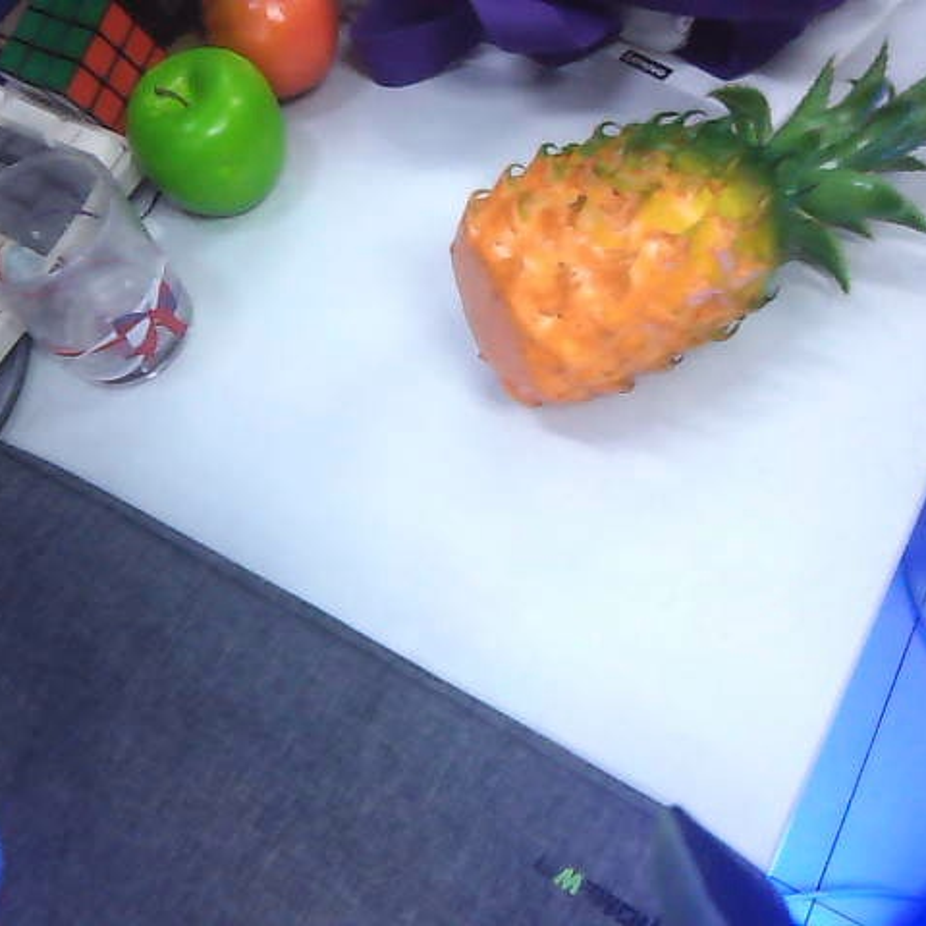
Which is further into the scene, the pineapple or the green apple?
the green apple
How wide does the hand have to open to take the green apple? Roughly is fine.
roughly 8 cm
